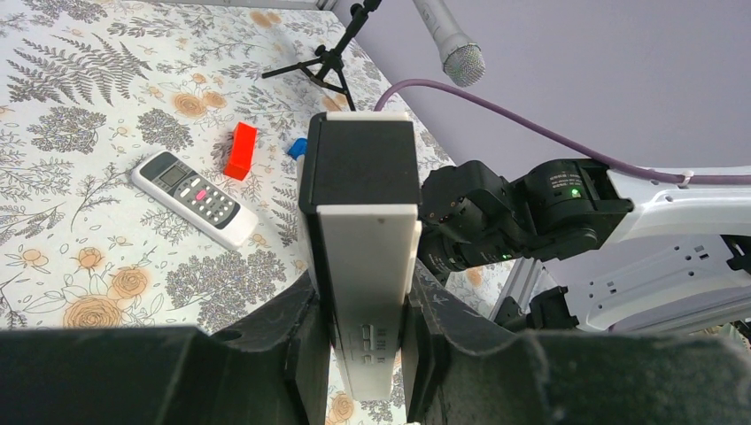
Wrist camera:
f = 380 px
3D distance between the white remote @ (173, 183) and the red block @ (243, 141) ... 11.2 cm.
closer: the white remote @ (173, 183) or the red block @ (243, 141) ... The white remote.
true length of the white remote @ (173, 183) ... 13.3 cm.
